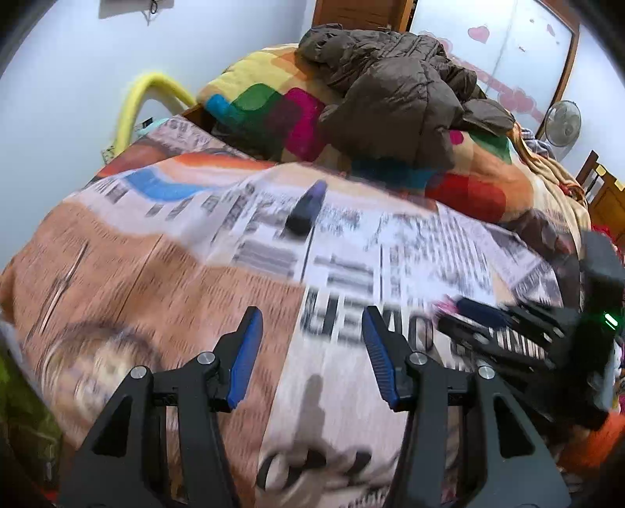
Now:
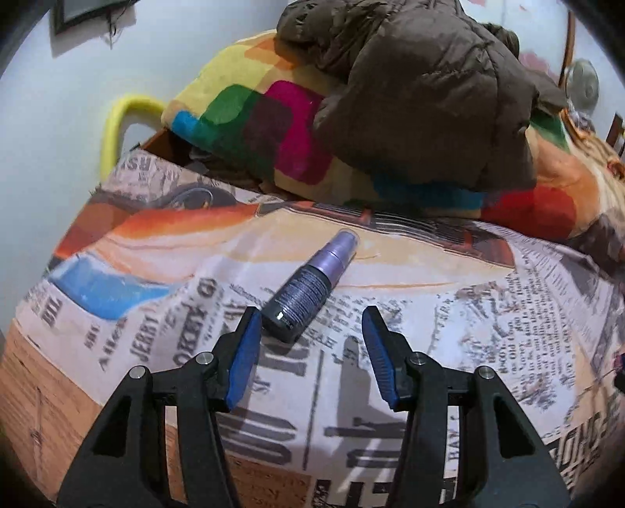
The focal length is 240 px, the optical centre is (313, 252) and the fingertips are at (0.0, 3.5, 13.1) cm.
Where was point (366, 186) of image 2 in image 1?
[347, 163]
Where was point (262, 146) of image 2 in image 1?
[277, 132]
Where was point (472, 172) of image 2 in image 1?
[410, 153]
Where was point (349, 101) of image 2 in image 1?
[344, 108]
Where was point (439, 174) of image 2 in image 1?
[390, 153]
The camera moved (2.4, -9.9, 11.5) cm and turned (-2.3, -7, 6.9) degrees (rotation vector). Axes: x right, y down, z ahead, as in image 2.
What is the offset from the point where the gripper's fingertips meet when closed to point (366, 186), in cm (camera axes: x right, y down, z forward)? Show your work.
Same point in image 1: (347, 163)
Lens distortion: too large to triangulate
Depth ≈ 27.2 cm
Right of the camera ≈ 6.3 cm
Down from the camera ≈ -7.8 cm
Offset = (right, down, depth) − fingertips = (6.3, -7.8, 27.2) − (0.0, 3.5, 13.1) = (6.3, -11.3, 14.1) cm
Between the fingers? no
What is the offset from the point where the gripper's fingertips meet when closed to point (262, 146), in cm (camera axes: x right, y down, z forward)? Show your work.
Same point in image 1: (277, 132)
Lens distortion: too large to triangulate
Depth ≈ 31.2 cm
Right of the camera ≈ -7.2 cm
Down from the camera ≈ -14.9 cm
Offset = (right, down, depth) − fingertips = (-7.2, -14.9, 31.2) − (0.0, 3.5, 13.1) = (-7.2, -18.4, 18.1) cm
Between the fingers? no
